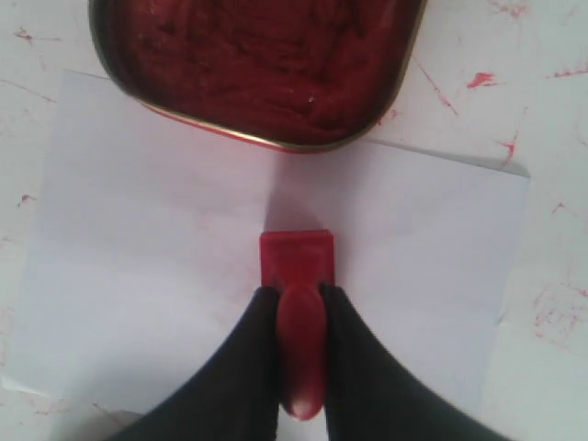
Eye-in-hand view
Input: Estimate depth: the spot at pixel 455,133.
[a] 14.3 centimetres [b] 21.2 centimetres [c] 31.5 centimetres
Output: a
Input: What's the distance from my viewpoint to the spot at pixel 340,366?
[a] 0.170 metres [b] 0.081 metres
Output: b
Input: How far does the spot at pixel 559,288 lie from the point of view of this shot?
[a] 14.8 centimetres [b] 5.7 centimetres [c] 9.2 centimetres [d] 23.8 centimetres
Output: a
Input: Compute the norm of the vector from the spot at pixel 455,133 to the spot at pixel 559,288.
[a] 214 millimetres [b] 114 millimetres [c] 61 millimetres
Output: c
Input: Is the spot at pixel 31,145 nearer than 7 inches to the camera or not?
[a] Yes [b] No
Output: a
